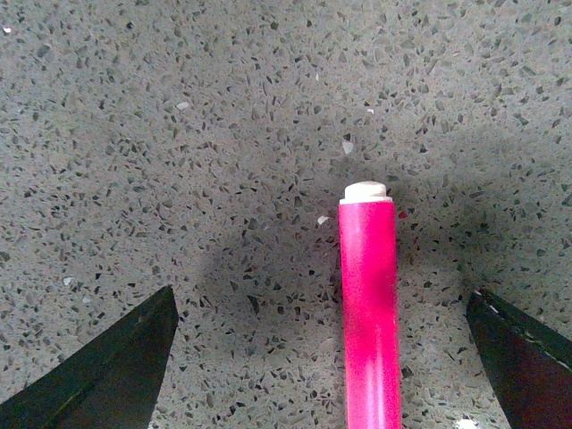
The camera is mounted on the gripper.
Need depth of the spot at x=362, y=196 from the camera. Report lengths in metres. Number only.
0.094

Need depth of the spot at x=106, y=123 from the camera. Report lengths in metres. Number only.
0.113

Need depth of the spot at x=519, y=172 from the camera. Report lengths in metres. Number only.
0.102

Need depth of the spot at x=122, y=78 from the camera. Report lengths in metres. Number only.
0.113

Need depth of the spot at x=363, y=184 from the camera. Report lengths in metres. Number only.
0.096

